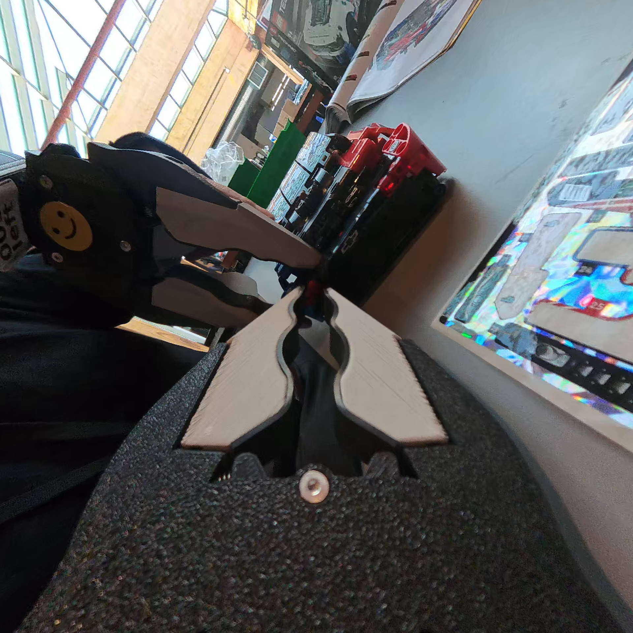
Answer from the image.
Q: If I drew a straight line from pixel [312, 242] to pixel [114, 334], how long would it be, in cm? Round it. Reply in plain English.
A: The direct distance between pixel [312, 242] and pixel [114, 334] works out to 27 centimeters.
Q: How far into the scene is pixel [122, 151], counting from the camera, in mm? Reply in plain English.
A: The distance between the lens and pixel [122, 151] is 126 millimeters.
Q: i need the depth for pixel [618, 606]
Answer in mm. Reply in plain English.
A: Along the camera's viewing axis, pixel [618, 606] is 48 millimeters out.
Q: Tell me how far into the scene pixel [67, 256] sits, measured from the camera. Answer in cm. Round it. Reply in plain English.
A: The estimated depth of pixel [67, 256] from the camera is 15 centimeters.
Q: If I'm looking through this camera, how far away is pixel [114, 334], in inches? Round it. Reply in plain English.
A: In camera coordinates, pixel [114, 334] has a depth of 12 inches.
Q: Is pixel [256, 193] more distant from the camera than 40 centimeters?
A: yes
